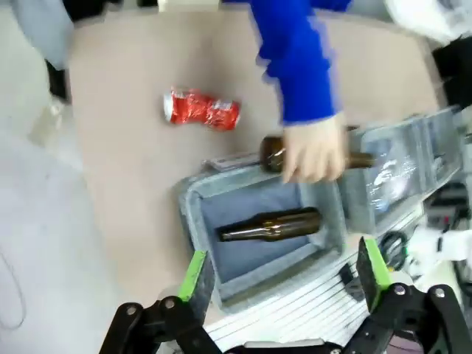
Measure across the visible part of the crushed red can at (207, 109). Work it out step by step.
True size ≈ 12.3 cm
Edges: (163, 104), (239, 114)
Apparent size = √((239 − 163)² + (114 − 104)²) = 77 px
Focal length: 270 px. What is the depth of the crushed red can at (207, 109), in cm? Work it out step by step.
Distance = focal length × true size / apparent size = 270 × 12.3 / 77 = 43.1 cm
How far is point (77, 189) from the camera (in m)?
1.137
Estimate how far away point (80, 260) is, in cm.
111.6
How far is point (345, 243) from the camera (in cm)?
48.8
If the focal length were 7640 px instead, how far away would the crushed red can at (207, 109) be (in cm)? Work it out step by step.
Distance = focal length × true size / apparent size = 7640 × 12.3 / 77 = 1220.4 cm
